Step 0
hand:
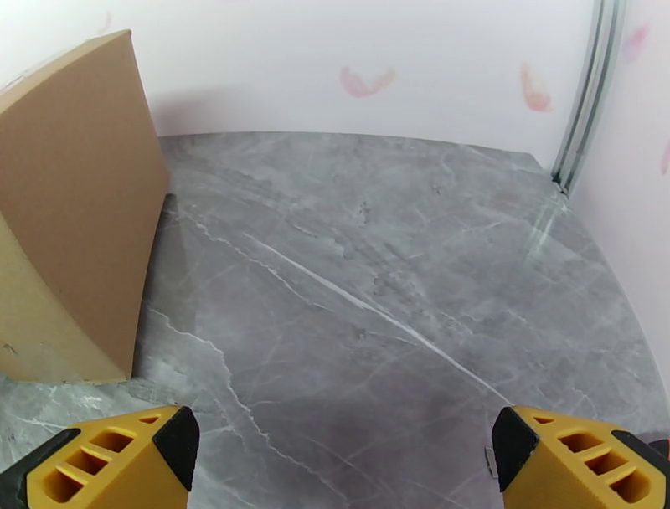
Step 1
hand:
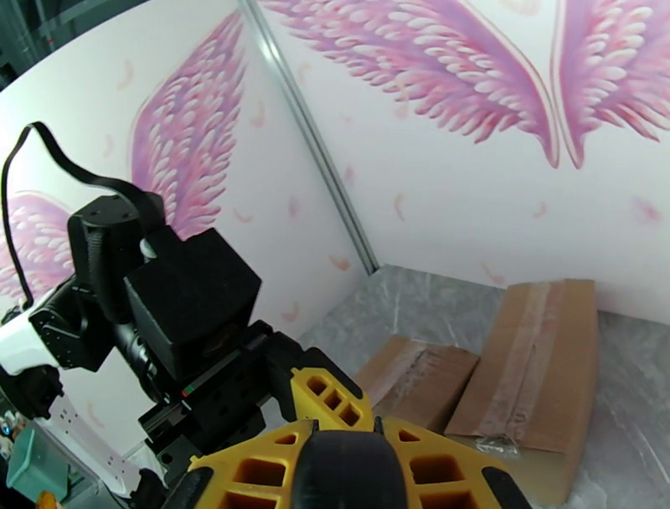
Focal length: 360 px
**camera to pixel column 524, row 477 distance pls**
Approx. 268 millimetres

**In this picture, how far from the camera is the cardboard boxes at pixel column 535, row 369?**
Approx. 297 millimetres

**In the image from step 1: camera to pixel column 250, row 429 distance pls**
Approx. 190 millimetres

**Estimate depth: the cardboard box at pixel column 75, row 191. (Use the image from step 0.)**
Approx. 143 millimetres

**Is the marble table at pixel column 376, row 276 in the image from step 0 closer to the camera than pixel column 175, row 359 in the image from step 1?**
No

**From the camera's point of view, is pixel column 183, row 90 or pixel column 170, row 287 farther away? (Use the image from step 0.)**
Pixel column 183, row 90

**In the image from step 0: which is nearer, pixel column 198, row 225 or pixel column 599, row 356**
Pixel column 599, row 356

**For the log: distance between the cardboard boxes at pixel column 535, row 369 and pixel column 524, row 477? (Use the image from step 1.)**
Approx. 120 millimetres

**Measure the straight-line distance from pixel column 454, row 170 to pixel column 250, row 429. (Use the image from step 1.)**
Approx. 568 millimetres

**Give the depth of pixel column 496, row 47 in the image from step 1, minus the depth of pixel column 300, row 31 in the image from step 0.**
67 millimetres

